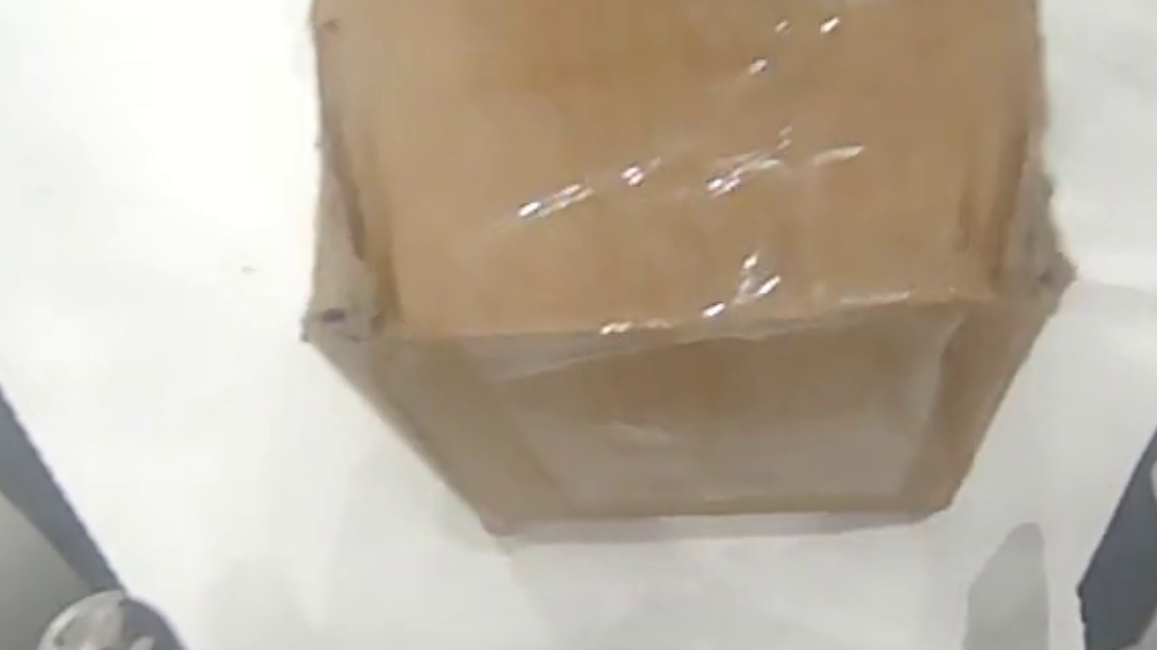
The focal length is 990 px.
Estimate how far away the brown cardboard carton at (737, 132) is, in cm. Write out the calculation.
Physical span ≈ 7.4 cm
Edge pixels: (322, 173), (1042, 103)
Apparent span = sqrt((1042 - 322)^2 + (173 - 103)^2) = 723 px
Depth = focal length * physical span / apparent span = 990 * 7.4 / 723 = 10.1 cm
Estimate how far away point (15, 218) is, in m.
0.209
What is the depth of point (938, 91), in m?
0.097
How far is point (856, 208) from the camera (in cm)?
9.5
